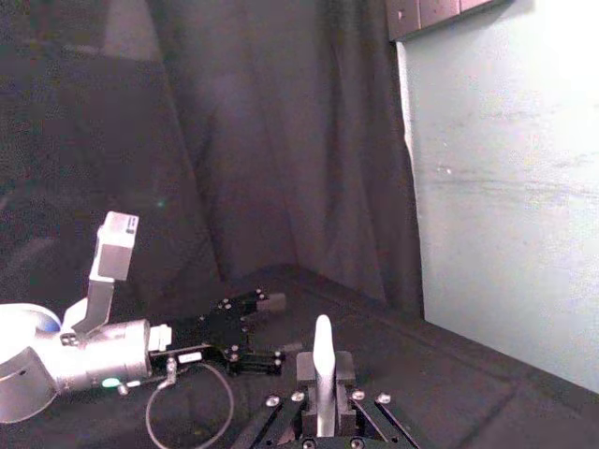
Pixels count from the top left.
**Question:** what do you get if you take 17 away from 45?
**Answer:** it's 28

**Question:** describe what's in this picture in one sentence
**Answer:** a gripper holds a slim pale object upright over a dark cloth surface, with another silver robot arm with a black gripper on the left and dark curtains and a pale wall behind.

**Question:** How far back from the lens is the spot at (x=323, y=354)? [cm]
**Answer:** I'd estimate 14.5 centimeters.

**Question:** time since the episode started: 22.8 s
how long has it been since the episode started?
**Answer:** 22.8 seconds

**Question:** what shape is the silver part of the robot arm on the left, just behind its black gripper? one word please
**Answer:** cylindrical

